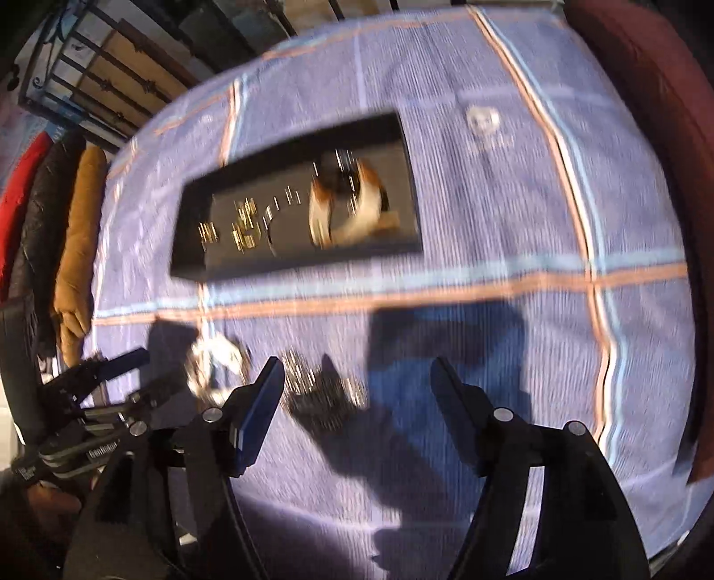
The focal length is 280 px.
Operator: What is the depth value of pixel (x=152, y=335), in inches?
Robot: 9.6 inches.
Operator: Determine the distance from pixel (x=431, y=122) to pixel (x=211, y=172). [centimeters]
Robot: 19.5 centimeters.
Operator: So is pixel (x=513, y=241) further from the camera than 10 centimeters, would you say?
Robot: Yes.
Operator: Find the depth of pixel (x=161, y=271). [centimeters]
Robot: 25.1 centimeters.
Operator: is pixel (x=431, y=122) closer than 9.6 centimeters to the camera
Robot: No.
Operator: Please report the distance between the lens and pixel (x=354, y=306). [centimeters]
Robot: 18.9 centimeters.
